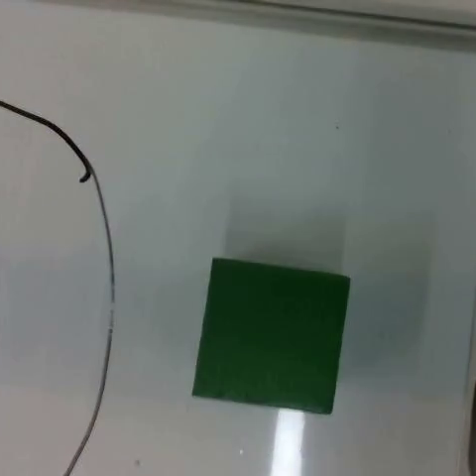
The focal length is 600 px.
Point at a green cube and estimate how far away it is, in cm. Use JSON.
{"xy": [270, 347], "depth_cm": 20.7}
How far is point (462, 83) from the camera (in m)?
0.264
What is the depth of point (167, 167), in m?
0.264
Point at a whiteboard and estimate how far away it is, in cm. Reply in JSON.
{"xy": [329, 153], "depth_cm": 26.3}
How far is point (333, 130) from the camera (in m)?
0.264
